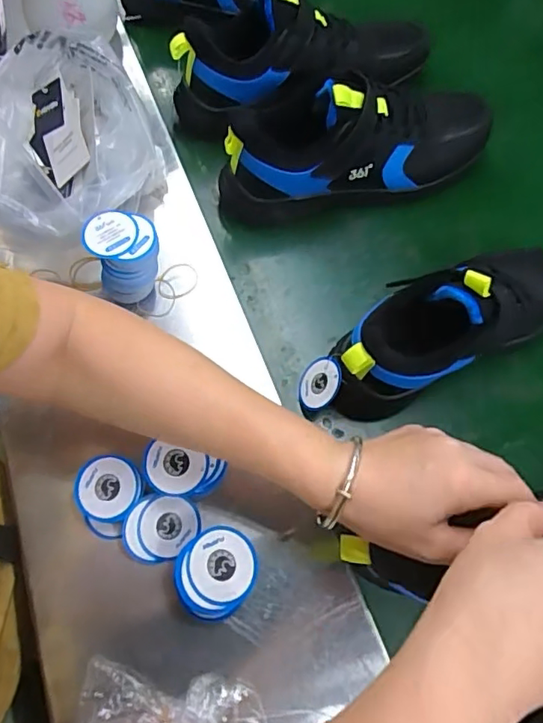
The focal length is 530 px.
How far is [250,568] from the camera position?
39.0cm

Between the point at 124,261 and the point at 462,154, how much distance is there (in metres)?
0.375

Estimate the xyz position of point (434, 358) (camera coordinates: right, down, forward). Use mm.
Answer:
(125, -6, 440)

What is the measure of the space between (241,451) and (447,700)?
0.517 feet

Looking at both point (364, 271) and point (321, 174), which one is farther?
point (364, 271)

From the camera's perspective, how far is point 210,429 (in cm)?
34.8

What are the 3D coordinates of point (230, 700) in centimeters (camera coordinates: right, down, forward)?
(-3.2, 22.7, 38.9)

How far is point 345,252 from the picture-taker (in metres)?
0.559

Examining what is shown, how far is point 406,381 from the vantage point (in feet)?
1.468

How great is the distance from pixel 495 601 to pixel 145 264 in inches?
13.03

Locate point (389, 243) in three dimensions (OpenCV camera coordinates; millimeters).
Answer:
(120, -127, 566)

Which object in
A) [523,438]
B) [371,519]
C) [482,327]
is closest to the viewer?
[371,519]

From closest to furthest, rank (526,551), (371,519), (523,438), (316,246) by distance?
1. (526,551)
2. (371,519)
3. (523,438)
4. (316,246)

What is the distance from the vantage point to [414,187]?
561 millimetres

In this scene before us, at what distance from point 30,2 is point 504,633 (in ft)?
2.342

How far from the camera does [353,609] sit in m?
0.427

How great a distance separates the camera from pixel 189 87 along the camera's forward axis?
0.545 metres

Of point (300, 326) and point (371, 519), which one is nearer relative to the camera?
point (371, 519)

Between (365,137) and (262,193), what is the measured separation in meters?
0.109

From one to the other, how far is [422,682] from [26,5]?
0.714 m

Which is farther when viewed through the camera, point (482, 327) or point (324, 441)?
point (482, 327)

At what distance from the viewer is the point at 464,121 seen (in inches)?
22.12

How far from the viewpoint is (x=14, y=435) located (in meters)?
0.498
